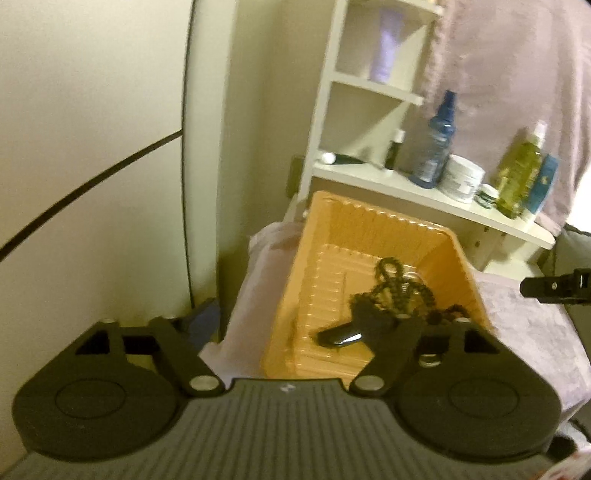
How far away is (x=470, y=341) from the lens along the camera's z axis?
0.076 metres

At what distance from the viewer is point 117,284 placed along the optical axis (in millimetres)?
332

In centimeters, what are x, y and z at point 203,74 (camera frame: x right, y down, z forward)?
(-14.0, -25.4, 35.8)

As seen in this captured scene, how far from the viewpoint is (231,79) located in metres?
0.393

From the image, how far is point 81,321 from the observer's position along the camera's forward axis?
0.258 m

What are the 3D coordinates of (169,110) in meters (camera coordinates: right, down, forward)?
(-0.186, -0.192, 0.353)

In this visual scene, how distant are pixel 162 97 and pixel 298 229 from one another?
276mm

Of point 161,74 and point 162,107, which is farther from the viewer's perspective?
point 162,107

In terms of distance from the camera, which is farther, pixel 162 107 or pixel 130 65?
pixel 162 107

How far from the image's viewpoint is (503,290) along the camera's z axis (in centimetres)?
37.1

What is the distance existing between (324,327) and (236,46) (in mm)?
424

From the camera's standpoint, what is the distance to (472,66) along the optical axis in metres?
0.299

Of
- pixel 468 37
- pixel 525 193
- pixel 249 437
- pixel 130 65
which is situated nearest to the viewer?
pixel 249 437

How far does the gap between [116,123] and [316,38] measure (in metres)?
0.302

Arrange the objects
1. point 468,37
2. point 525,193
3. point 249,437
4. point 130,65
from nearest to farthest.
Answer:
1. point 249,437
2. point 130,65
3. point 468,37
4. point 525,193

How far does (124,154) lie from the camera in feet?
0.944

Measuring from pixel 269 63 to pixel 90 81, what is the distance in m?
0.273

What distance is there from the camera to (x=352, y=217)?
0.363m

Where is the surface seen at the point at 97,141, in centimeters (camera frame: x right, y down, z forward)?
(-21.4, -10.6, 23.5)

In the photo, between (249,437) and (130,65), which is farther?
(130,65)

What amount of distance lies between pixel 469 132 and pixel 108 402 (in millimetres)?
492

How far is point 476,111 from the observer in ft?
1.105

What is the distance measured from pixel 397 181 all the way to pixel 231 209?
12.43 inches
